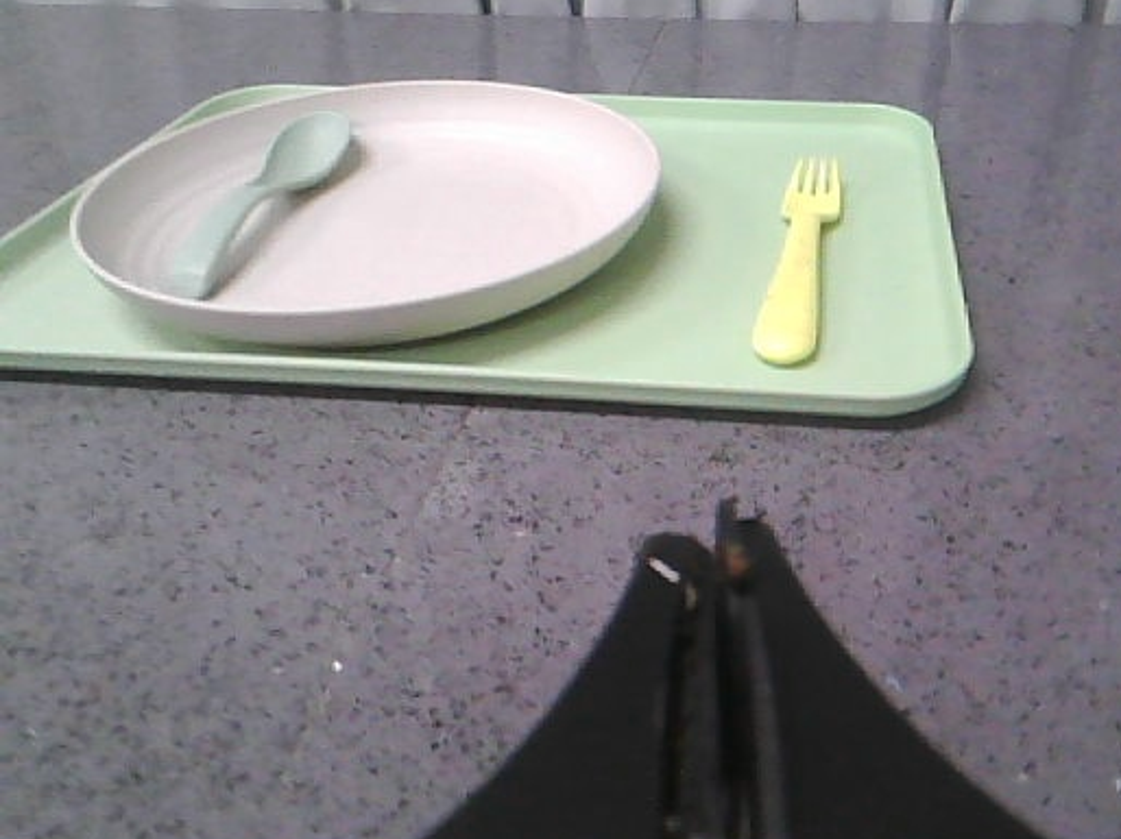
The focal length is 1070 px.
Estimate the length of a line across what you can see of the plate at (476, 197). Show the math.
Physical size ~ 21.5 cm
Edge pixels: (82, 256), (658, 173)
Size in the image = sqrt((658 - 82)**2 + (256 - 173)**2) = 582 px
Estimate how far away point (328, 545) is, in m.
0.298
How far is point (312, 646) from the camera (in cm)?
26.8
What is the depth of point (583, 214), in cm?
46.9
